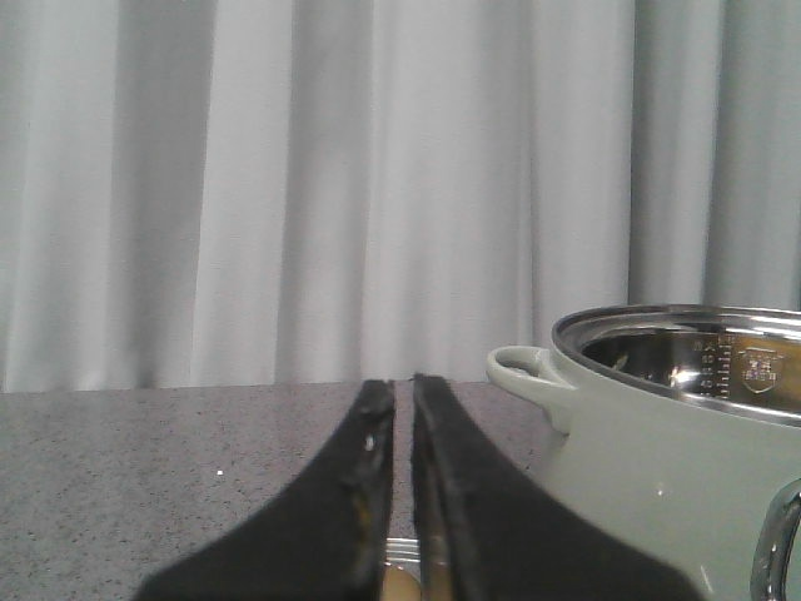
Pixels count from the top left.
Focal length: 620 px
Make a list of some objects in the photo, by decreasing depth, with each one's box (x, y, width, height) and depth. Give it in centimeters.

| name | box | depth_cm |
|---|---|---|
| white curtain | [0, 0, 801, 391] | 64.7 |
| light green cooking pot | [487, 306, 314, 295] | 25.0 |

